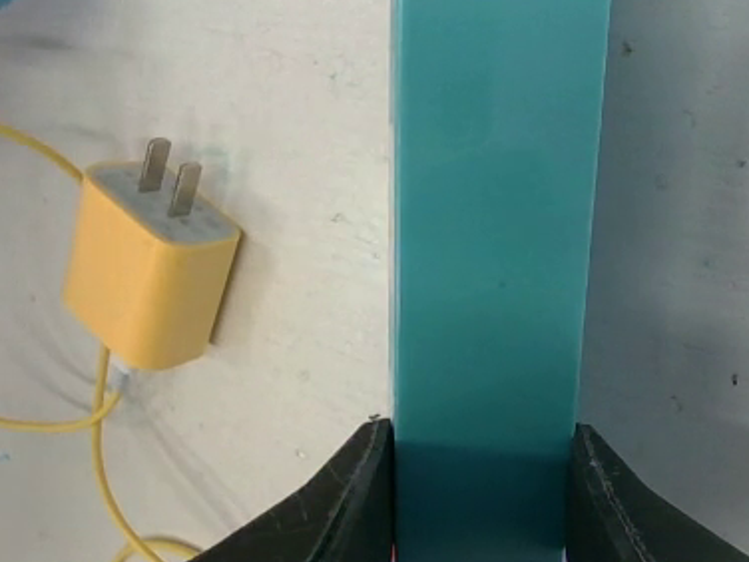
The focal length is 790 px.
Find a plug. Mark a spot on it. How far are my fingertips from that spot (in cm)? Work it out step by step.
Where the fingertips would meet: at (482, 443), depth ≈ 14.9 cm
Plug: at (152, 248), depth ≈ 19.7 cm
Forward = object depth − fingertip depth = 19.7 − 14.9 = 4.8 cm
Right of the fingertips ≈ -8.4 cm
Down from the fingertips ≈ -4.3 cm
Distance = √(forward² + right² + down²) = √(4.8² + (-8.4)² + (-4.3)²) = 10.6 cm
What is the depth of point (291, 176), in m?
0.201
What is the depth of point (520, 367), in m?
0.128
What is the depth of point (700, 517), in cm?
16.6
